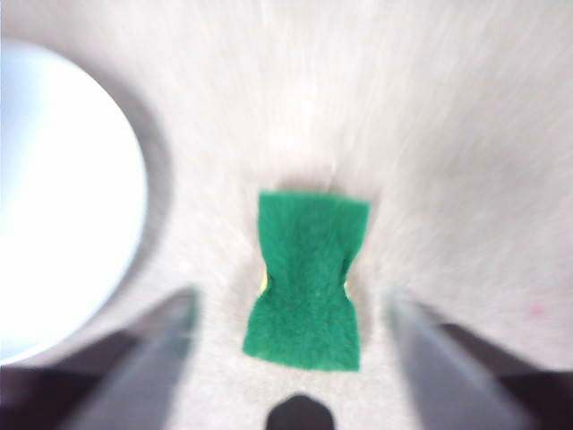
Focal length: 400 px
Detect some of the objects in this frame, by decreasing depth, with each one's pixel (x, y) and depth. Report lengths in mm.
1. white plate: [72, 210]; 268 mm
2. green sponge: [303, 316]; 239 mm

